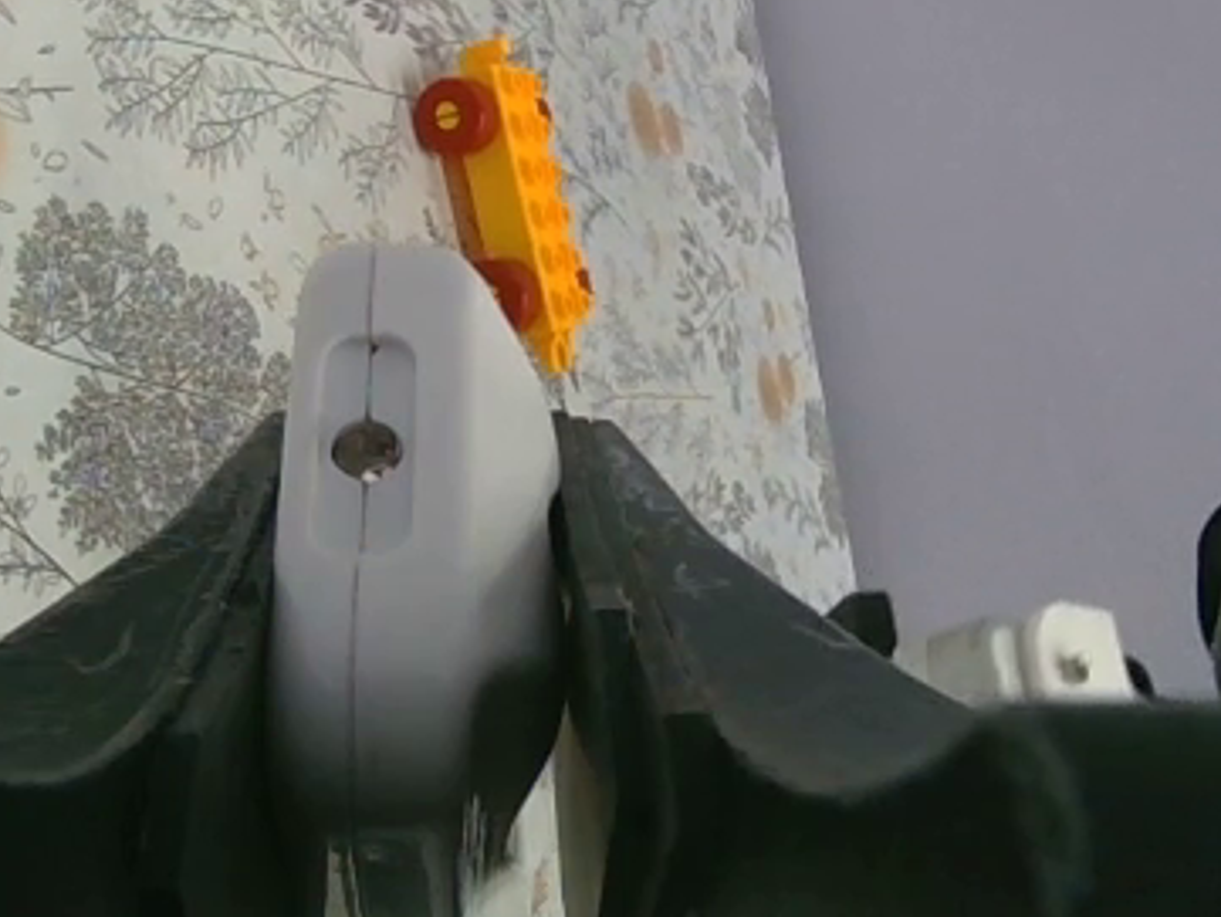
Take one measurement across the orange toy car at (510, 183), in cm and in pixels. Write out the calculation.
Real size ≈ 10.1 cm
Edges: (458, 63), (574, 330)
Size in pixels = √((574 − 458)² + (330 − 63)²) = 291 px
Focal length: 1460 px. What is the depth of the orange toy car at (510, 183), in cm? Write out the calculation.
Depth = focal length × real size ÷ size in pixels = 1460 × 10.1 ÷ 291 = 50.7 cm
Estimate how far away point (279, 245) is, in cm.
41.5
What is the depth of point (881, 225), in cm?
93.1
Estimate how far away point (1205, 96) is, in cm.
85.0
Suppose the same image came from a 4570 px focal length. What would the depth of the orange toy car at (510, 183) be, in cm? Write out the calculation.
Depth = focal length × real size ÷ size in pixels = 4570 × 10.1 ÷ 291 = 158.6 cm
